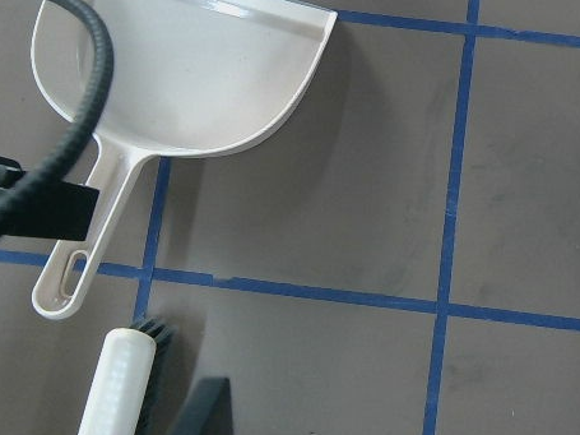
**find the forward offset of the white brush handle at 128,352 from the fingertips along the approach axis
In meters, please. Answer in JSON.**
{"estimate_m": 0.26}

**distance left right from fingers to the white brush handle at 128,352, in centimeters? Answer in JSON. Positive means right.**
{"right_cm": -18}

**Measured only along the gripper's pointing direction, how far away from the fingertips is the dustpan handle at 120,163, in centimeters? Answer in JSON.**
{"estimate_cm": 30}

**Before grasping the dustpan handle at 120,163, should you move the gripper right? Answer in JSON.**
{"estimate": false}

